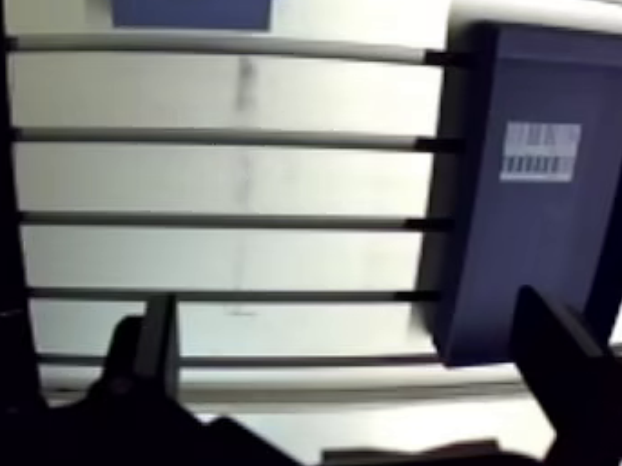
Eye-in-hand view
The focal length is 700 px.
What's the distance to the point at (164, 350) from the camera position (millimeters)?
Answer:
Approximately 135 mm.
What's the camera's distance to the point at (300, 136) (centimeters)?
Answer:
Approximately 38 cm.
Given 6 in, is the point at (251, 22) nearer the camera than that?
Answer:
No.
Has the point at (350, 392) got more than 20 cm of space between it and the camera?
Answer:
Yes.
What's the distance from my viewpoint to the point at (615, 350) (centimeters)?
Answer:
Approximately 49 cm.
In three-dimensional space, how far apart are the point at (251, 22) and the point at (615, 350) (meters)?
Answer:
Approximately 0.37 m.
